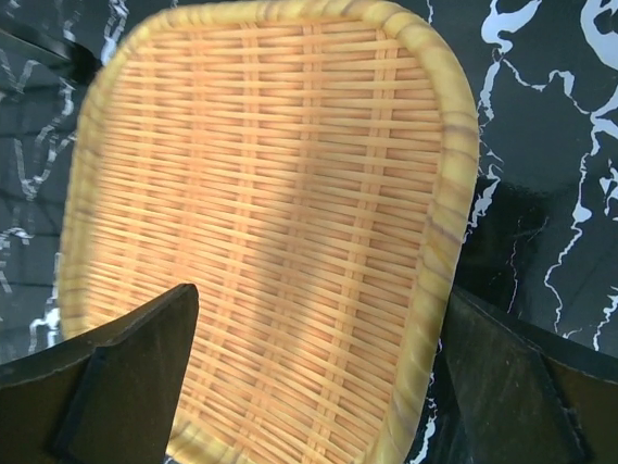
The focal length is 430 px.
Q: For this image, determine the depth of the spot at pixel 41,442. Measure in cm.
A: 6.8 cm.
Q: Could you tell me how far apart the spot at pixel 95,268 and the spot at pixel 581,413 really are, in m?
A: 0.225 m.
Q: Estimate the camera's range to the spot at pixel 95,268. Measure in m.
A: 0.227 m.
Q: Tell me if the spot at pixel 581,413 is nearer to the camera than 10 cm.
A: Yes.
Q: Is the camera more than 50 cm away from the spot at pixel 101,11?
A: No.
